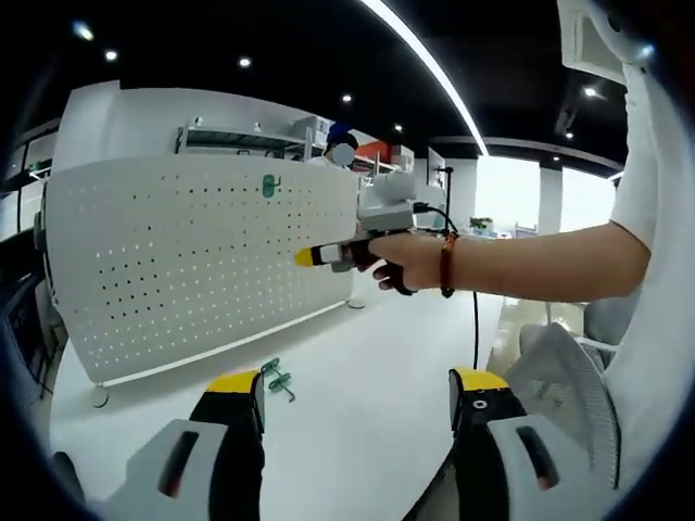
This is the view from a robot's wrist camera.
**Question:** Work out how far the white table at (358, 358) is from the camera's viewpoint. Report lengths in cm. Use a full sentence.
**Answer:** In this image, the depth of the white table at (358, 358) is roughly 41.7 cm.

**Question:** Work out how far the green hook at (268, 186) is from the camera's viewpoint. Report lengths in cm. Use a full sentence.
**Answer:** In this image, the depth of the green hook at (268, 186) is roughly 40.6 cm.

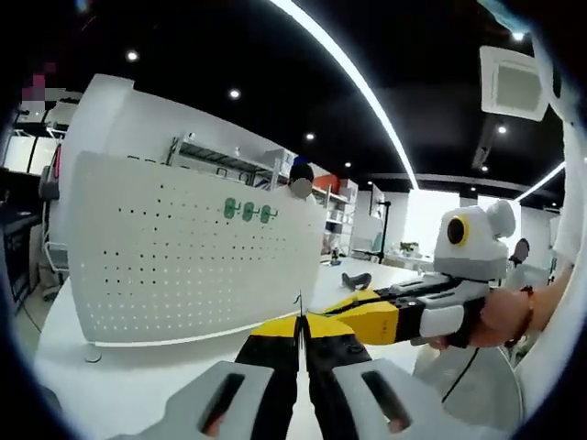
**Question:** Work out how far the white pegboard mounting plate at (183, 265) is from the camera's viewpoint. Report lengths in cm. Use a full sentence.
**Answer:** In this image, the depth of the white pegboard mounting plate at (183, 265) is roughly 33.2 cm.

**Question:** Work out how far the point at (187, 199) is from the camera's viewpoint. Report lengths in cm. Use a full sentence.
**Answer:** In this image, the depth of the point at (187, 199) is roughly 32.7 cm.

